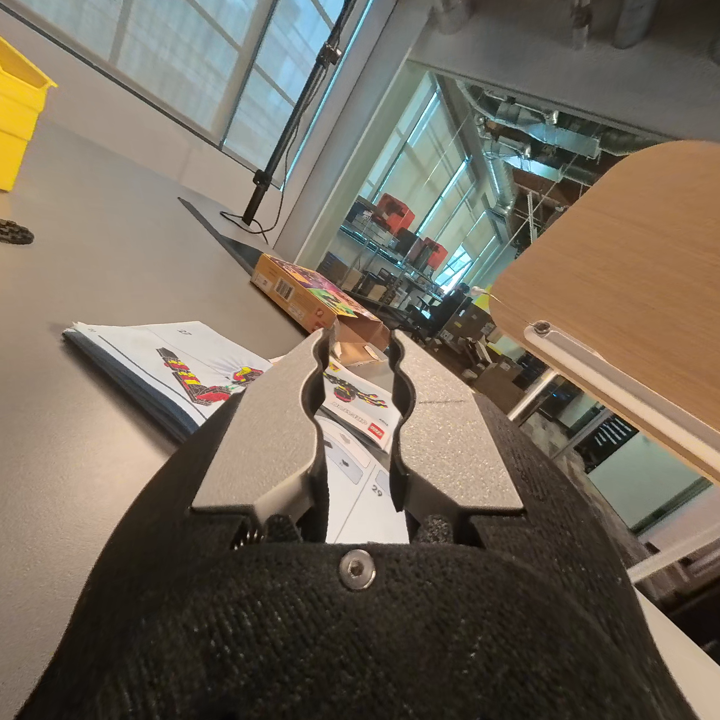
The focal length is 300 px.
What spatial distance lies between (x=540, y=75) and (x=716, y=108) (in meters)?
1.115

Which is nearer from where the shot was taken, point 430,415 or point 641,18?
point 430,415

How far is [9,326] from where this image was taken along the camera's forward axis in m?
0.167

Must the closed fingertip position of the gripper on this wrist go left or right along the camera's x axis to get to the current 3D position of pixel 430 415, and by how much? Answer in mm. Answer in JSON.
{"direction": "right", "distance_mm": 20}

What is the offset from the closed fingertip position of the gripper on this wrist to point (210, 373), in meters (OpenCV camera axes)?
(-0.102, 0.023, 0.054)

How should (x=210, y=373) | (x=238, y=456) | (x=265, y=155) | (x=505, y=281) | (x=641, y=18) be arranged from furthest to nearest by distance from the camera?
(x=265, y=155), (x=641, y=18), (x=505, y=281), (x=210, y=373), (x=238, y=456)

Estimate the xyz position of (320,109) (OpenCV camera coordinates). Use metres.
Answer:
(-0.391, -2.456, 2.959)

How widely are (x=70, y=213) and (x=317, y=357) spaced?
366 mm

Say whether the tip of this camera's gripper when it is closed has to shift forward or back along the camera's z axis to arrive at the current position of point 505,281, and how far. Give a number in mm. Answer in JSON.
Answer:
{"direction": "forward", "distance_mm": 153}

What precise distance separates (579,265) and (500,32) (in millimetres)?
3462

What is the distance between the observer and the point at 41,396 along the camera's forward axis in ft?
0.482

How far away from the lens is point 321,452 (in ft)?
0.247

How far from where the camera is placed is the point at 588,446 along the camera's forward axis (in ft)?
14.751

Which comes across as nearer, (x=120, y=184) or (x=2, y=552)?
(x=2, y=552)

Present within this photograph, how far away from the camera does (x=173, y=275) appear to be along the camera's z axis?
12.67 inches

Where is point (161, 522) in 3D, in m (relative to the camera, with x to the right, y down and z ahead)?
(-0.040, 0.033, 0.061)

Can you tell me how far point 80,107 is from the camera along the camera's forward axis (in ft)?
6.414

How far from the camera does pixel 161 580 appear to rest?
0.172ft

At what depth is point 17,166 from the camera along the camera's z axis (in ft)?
0.863

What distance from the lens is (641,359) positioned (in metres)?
0.233

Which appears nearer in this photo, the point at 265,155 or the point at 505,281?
the point at 505,281

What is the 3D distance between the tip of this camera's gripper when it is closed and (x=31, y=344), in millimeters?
180

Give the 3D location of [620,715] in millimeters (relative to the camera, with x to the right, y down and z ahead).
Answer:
(32, 43, 37)

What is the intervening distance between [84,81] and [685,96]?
3.758 m

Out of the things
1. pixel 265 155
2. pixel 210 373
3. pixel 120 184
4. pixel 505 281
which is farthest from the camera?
pixel 265 155

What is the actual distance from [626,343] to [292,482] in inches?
11.36

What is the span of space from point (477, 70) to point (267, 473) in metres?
3.629
